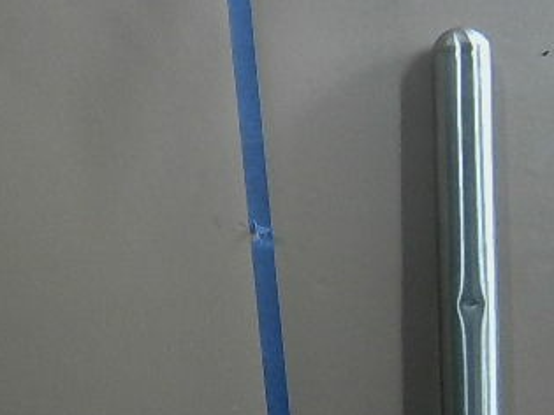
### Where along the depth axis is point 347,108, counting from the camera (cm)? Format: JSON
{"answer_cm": 36.2}

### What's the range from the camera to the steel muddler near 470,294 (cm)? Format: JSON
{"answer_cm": 36.1}

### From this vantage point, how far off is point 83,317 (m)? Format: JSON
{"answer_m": 0.349}

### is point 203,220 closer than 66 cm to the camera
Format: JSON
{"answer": true}

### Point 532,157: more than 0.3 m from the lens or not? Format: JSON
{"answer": true}

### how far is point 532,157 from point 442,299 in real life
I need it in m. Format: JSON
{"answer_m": 0.077}

